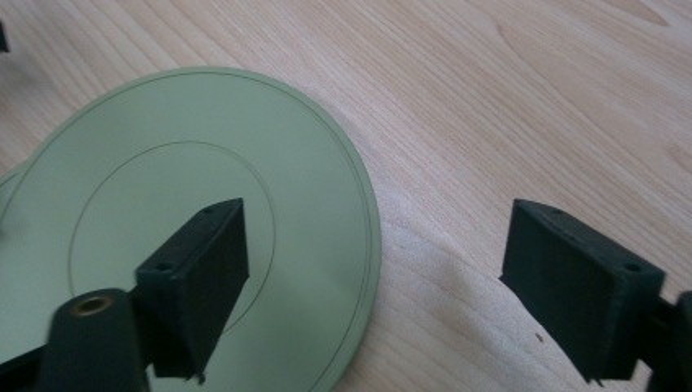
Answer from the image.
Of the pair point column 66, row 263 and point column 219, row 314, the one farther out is point column 66, row 263.
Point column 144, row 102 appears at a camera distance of 15.5 cm.
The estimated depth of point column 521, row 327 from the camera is 13.2 cm.
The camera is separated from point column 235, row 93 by 15.4 cm.
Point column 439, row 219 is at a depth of 14.6 cm.
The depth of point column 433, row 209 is 14.8 cm.
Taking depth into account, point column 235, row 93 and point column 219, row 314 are 10.6 cm apart.
